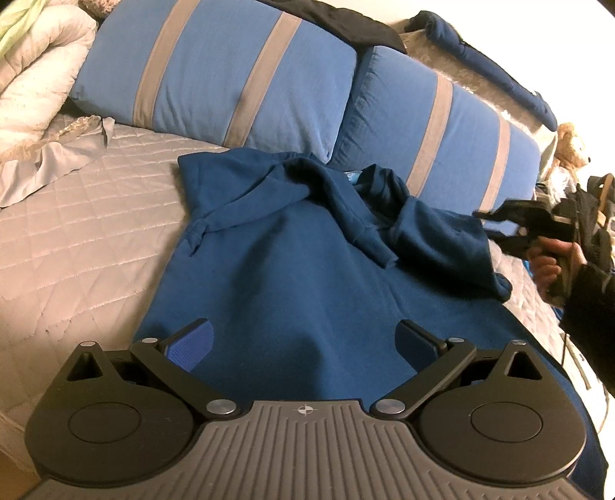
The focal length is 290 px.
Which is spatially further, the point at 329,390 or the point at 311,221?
the point at 311,221

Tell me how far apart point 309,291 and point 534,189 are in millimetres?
720

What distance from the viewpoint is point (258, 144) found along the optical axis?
19.11 inches

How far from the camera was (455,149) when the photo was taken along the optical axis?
51.0cm

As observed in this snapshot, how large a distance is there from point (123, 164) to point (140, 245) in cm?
19.2

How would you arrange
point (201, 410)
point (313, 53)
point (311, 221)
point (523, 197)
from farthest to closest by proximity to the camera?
1. point (523, 197)
2. point (313, 53)
3. point (311, 221)
4. point (201, 410)

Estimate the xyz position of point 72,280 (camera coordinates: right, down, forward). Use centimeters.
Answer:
(-19.1, 2.0, 17.8)

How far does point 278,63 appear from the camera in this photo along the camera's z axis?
42.1cm

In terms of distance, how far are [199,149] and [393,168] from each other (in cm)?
36.6

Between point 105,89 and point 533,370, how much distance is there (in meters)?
0.614

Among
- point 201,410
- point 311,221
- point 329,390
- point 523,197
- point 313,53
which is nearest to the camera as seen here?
point 201,410

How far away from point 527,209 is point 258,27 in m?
0.528

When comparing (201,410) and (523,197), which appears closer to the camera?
(201,410)

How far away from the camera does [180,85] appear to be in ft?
1.299

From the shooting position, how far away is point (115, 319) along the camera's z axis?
0.173 m

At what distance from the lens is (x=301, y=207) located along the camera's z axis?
0.352m

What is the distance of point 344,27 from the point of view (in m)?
0.445

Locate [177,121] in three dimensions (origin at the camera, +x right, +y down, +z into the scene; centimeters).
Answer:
(-22.8, -24.3, 43.6)

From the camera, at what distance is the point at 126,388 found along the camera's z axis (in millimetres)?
60

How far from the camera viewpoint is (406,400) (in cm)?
6.1

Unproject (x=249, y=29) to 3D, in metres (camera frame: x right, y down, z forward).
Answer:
(-0.098, -0.406, 0.383)

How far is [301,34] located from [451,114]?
340 millimetres

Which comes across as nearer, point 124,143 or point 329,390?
point 329,390
